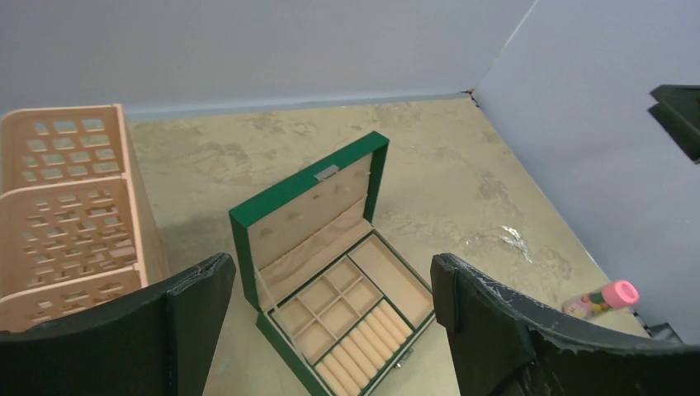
Input: Assuming the lid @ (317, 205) stays put, should the box @ (338, 296) be carried down or up in the picture to reach it?
Output: up
Input: fingertips to the left of the lid?
Output: No
